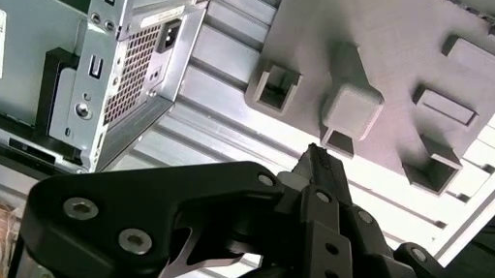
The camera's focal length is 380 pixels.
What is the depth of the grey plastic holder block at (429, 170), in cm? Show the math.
Real size ≈ 4.4 cm
Edge pixels: (420, 186), (445, 146)
Apparent size = √((445 - 420)² + (186 - 146)²) = 47 px
Distance from the camera = focal length · real size / apparent size = 380 · 4.4 / 47 = 35.6 cm
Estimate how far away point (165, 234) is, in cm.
7.9
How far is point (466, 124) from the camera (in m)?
0.348
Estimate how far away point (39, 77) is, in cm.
20.8
